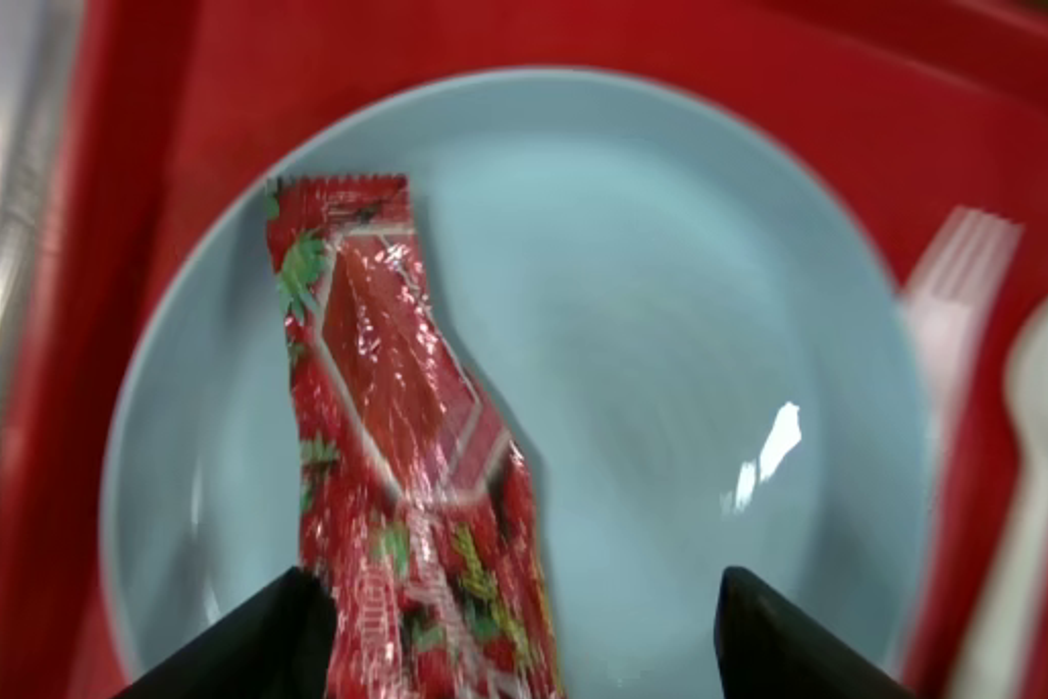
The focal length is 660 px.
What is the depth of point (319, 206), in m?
0.131
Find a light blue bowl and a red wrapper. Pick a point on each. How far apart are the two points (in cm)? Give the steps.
Light blue bowl: at (667, 306), depth ≈ 16.8 cm
Red wrapper: at (416, 547), depth ≈ 13.7 cm
Difference in the image plane ≈ 7.9 cm
Depth difference = 16.8 - 13.7 = 3.1 cm
Total distance = √(difference in the image plane² + depth difference²) = √(7.9² + 3.1²) = 8.5 cm
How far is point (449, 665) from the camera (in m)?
0.141
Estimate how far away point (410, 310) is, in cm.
13.7
